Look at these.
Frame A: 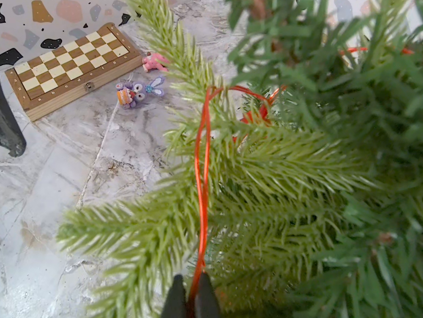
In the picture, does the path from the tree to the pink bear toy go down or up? Up
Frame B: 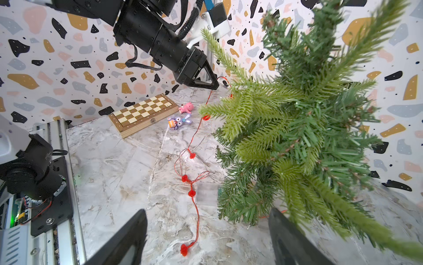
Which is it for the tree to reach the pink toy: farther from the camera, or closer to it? Farther
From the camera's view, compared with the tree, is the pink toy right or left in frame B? Left
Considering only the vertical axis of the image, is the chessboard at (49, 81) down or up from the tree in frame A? Up
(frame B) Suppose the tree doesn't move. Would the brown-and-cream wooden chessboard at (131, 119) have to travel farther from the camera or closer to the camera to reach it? Closer
